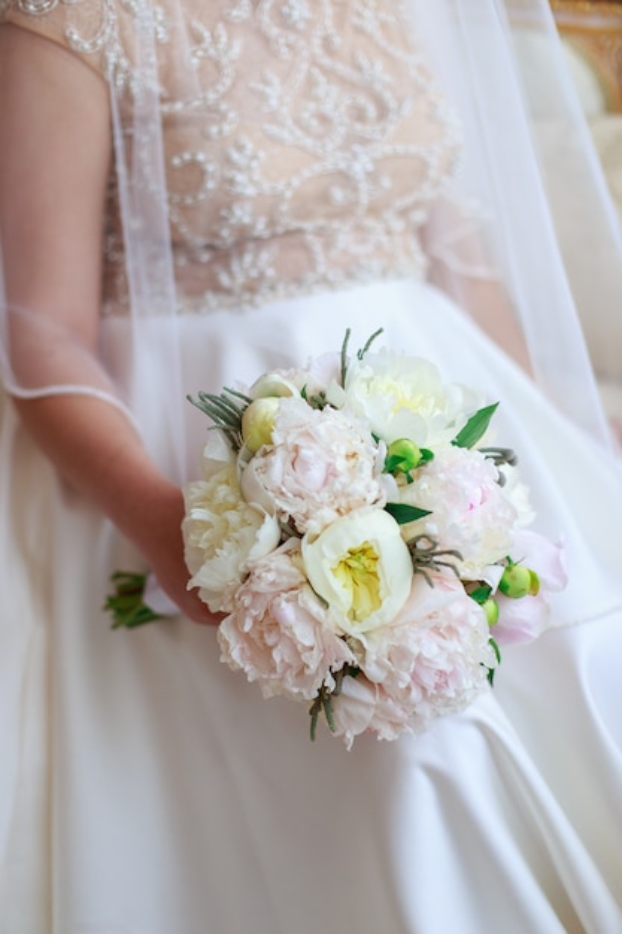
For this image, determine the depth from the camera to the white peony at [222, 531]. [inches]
35.5 in from the camera.
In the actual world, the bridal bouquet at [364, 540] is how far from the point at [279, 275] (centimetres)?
My estimate is 50.4 cm.
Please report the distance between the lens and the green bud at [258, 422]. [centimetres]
Looks like 90.2 cm.
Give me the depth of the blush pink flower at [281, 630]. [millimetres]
Maybe 863 mm.
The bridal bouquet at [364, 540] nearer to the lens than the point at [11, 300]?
yes
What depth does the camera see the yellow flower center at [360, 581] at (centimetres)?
The yellow flower center at [360, 581] sits about 86.5 cm away.
